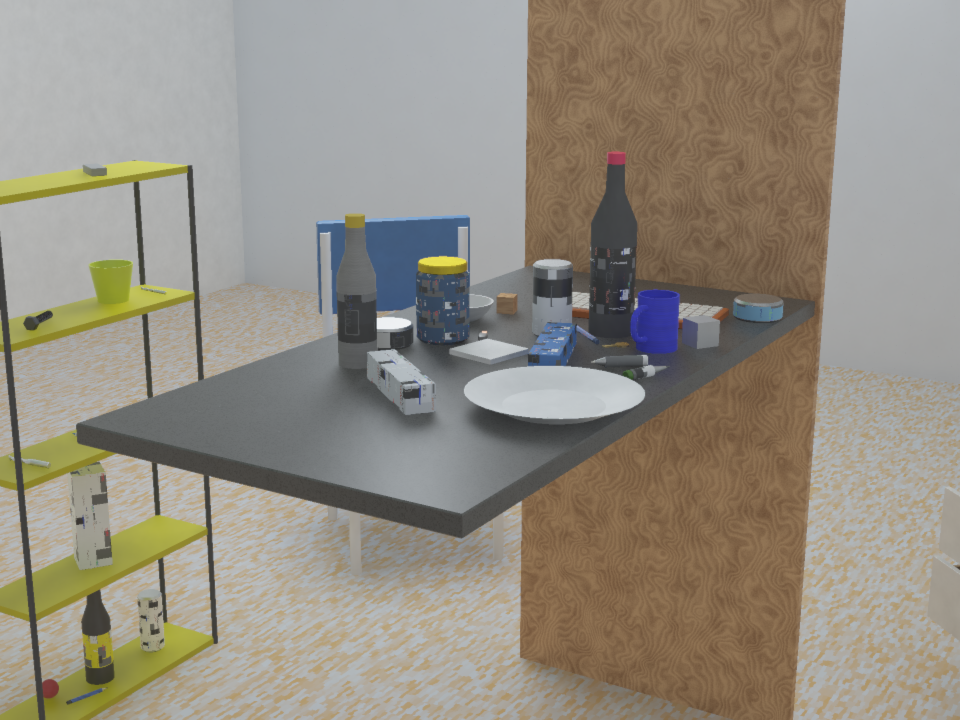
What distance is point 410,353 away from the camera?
2.153m

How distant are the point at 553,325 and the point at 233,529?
1857mm

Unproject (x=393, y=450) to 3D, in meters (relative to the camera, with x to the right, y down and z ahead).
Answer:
(-0.109, 0.114, 1.710)

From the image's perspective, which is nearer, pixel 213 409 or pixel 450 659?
pixel 213 409

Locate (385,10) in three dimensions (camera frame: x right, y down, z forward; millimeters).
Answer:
(-421, -1557, 6057)

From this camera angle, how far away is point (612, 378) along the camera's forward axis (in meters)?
1.949

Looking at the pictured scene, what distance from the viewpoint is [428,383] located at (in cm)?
185.0

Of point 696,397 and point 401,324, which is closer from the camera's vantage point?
point 401,324

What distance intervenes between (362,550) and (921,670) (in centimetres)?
144.8

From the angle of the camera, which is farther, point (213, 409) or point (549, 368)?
point (549, 368)

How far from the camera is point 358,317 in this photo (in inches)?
80.52

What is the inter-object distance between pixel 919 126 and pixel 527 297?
3.014 m

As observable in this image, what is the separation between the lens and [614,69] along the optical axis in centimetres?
261.9

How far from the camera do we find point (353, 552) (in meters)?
3.471

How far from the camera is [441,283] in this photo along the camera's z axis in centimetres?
216.8

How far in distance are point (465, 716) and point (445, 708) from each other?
0.053m

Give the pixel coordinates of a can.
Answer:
(394,333)

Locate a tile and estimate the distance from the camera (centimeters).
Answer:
(489,351), 213.4 centimeters

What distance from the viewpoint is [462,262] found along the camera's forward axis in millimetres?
2194
